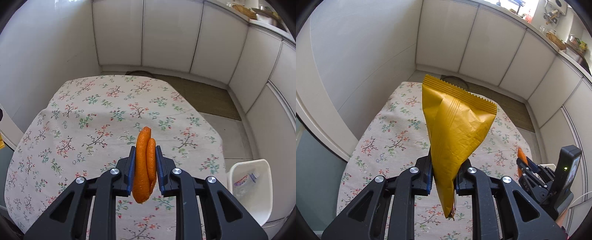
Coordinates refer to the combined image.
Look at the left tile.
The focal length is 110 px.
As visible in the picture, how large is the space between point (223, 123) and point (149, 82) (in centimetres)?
57.8

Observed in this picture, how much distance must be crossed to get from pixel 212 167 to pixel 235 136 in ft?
1.850

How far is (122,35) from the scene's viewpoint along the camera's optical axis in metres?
0.659

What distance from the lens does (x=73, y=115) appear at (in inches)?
10.36

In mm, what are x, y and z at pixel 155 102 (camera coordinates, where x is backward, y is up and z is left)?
(-320, 58, -28)

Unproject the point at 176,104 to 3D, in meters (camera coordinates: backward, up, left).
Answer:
(-0.325, 0.051, -0.089)

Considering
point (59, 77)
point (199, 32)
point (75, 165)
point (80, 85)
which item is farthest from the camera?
point (199, 32)

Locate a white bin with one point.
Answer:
(266,184)

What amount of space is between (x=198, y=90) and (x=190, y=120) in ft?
2.158

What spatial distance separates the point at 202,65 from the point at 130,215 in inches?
38.79

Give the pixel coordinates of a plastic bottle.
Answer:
(246, 180)

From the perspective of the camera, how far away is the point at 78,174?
0.186 m

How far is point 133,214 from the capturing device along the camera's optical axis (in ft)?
0.490

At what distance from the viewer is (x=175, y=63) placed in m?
0.789

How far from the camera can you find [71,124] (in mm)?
254

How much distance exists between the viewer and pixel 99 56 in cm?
81.5

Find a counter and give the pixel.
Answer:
[92,110]

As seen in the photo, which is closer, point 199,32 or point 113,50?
point 199,32

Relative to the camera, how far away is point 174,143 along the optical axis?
241 millimetres

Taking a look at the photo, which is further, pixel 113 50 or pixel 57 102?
pixel 113 50

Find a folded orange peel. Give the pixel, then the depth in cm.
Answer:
(144, 166), 9.7 cm
